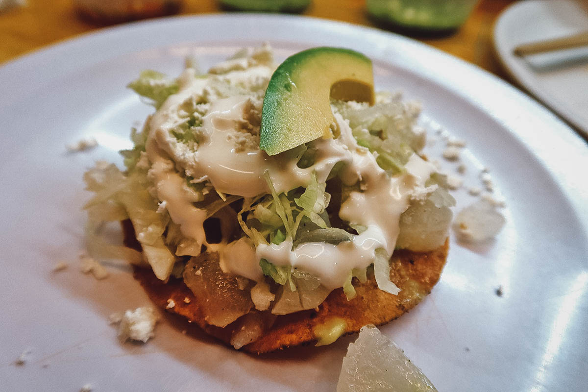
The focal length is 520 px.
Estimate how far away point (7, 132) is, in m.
0.269
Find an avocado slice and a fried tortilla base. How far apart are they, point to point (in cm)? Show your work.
Avocado slice: at (311, 95), depth ≈ 20.0 cm
Fried tortilla base: at (332, 307), depth ≈ 20.4 cm
Offset across the image ≈ 8.3 cm
Depth offset = 20.4 - 20.0 = 0.4 cm
Distance = √(offset across the image² + depth offset²) = √(8.3² + 0.4²) = 8.3 cm
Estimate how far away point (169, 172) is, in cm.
20.4
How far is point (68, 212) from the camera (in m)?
0.243
